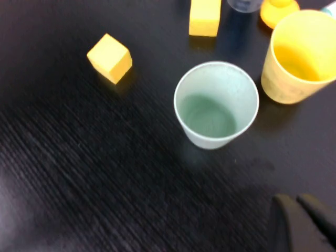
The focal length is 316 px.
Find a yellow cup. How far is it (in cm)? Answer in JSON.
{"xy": [302, 55], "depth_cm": 41.4}
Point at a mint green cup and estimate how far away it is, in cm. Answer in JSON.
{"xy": [216, 105], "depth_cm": 40.2}
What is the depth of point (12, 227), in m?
0.373
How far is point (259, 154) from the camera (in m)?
0.396
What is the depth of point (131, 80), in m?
0.429
